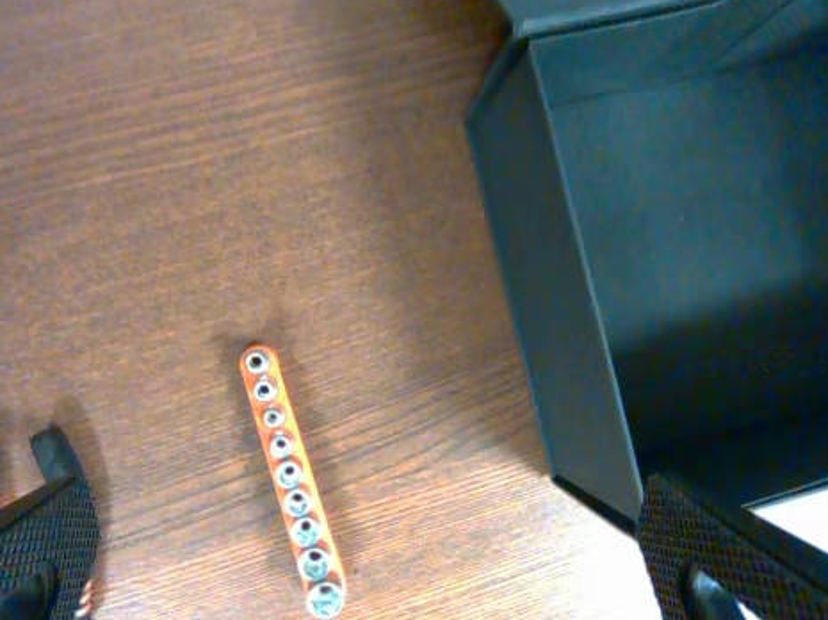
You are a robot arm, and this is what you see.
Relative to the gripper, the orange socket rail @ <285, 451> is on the left.
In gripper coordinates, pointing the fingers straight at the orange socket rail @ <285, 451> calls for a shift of 3.7 cm to the left and 9.8 cm down.
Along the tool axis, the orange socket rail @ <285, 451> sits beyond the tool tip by 12.6 cm.
